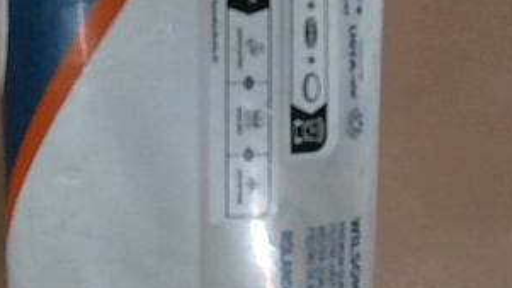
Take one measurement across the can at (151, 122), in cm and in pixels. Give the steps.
Real span ≈ 5.9 cm
Edges: (4, 122), (378, 122)
Apparent span = 378 − 4 = 374 px
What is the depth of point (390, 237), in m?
0.352
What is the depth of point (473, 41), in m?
0.369
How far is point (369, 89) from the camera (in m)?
0.107
